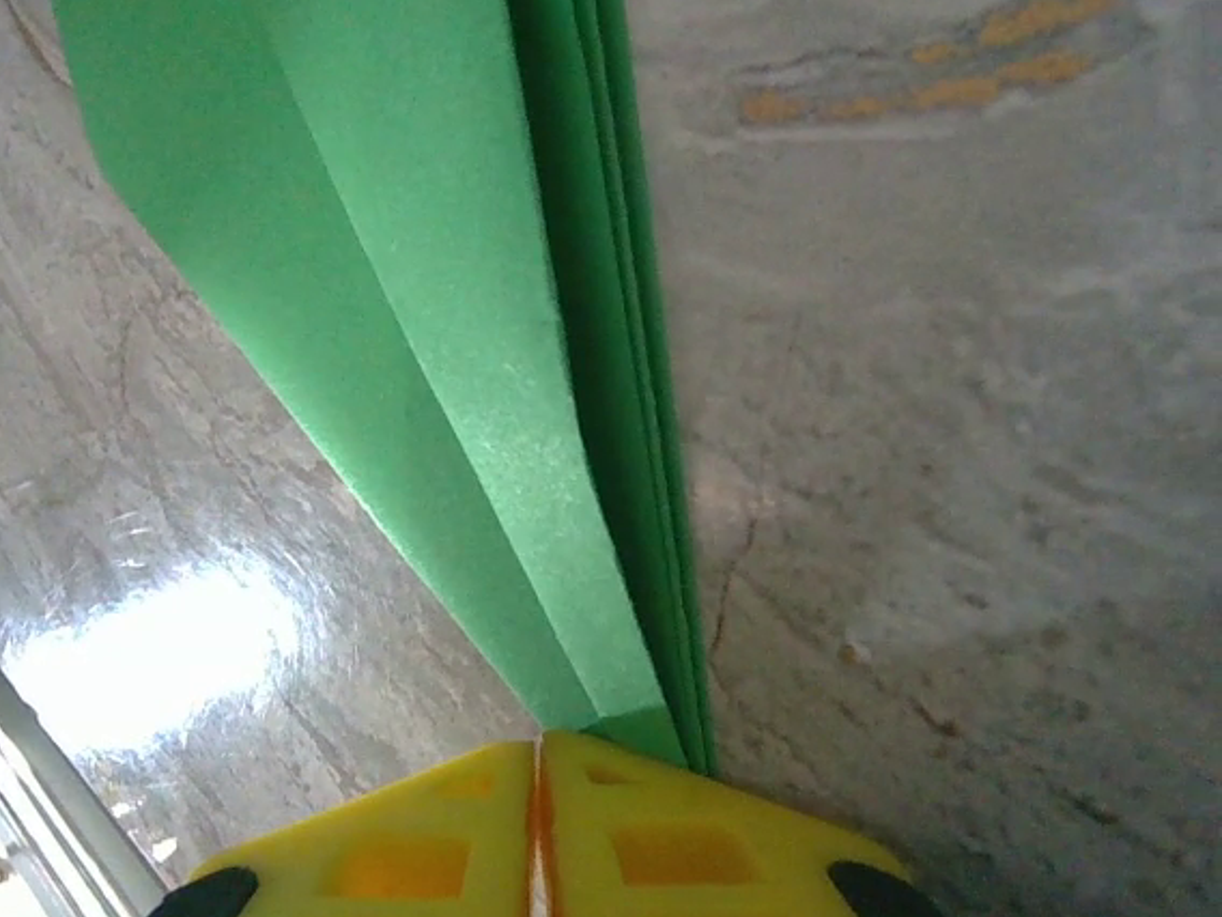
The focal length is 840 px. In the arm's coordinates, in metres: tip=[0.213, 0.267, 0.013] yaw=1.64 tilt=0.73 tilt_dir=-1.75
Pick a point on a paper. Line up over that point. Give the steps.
Paper: pixel (407, 332)
Where the gripper would land: (553, 771)
Offset right in the image ≈ -0.019 m
Offset up in the image ≈ 0.048 m
Image right, in the arm's axes = (cos(yaw), sin(yaw)) = (cos(1.64), sin(1.64)) = (-0.069, 0.998)
Image up, in the arm's axes = (-sin(yaw), cos(yaw)) = (-0.998, -0.069)
Move = offset right × image right + offset up × image up = -0.019 × (-0.069, 0.998) + 0.048 × (-0.998, -0.069) = (-0.047, -0.022) m
Target = tip + move = (0.213, 0.267) + (-0.047, -0.022) = (0.166, 0.245) m
Length of the move = √((-0.047)² + (-0.022)²) = 0.052 m
Lined up before moving (within 0.02 m)? 0.052 ≥ 0.02, so no
